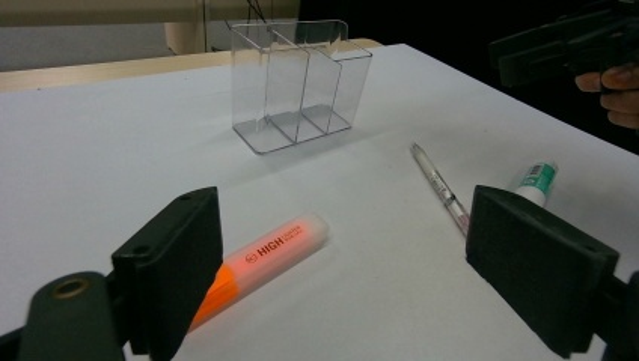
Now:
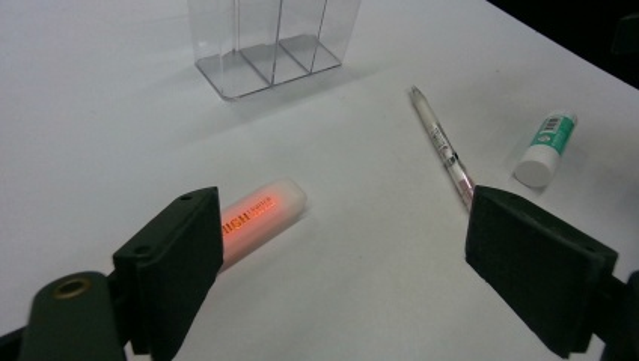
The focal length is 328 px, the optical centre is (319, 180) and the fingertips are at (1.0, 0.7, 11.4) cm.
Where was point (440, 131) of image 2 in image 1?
[438, 177]
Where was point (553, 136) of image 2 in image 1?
[537, 179]
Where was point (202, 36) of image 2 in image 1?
[240, 106]
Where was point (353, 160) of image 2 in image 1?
[366, 200]
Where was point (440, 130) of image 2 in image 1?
[439, 176]
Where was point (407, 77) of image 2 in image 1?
[408, 136]
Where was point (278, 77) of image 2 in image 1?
[300, 137]
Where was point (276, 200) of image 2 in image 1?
[304, 229]
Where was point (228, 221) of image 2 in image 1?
[266, 244]
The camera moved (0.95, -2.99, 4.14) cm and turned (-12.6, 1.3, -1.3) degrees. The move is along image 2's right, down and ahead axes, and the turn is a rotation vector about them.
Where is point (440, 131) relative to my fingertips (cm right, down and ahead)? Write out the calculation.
Match in image 1: (438, 177)
Lens distortion: small
Corrected for the turn = (438, 177) rotated by (12.6, -1.3, 1.3) degrees = (433, 107)
Disparity in y = 107 - 131 = -24 px
Pixels from centre = 107 - 180 = -73 px
Depth = (focal length * move down - pixels from centre * move ahead) / disparity = (328 * (-2.99) - (-73) * 4.14) / (-24) = (-980.72 - (-302.22)) / (-24) = -678.5 / (-24) = 28.3 cm
Right of the camera = (x - centre x) * depth / focal length = (440 - 319) * 28.3 / 328 = 10.4 cm
Down from the camera = (y - centre y) * depth / focal length = (131 - 180) * 28.3 / 328 = -4.2 cm
Offset = (right, down, depth) - fingertips = (10.4, -4.2, 28.3) - (1.0, 0.7, 11.4) = (9.4, -4.9, 16.9) cm
If I closed now, would that point be between the fingertips? no
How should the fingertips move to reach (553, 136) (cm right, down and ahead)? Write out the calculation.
Match in image 1: (537, 179)
Lens distortion: small
Corrected for the turn = (537, 179) rotated by (12.6, -1.3, 1.3) degrees = (532, 111)
Disparity in y = 111 - 136 = -25 px
Pixels from centre = 111 - 180 = -69 px
Depth = (focal length * move down - pixels from centre * move ahead) / disparity = (328 * (-2.99) - (-69) * 4.14) / (-25) = (-980.72 - (-285.66)) / (-25) = -695.06 / (-25) = 27.8 cm
Right of the camera ~ 20.1 cm
Down from the camera ~ -3.8 cm
Offset = (right, down, depth) - fingertips = (20.1, -3.8, 27.8) - (1.0, 0.7, 11.4) = (19.1, -4.5, 16.4) cm
If I closed now, would that point be between the fingertips? no
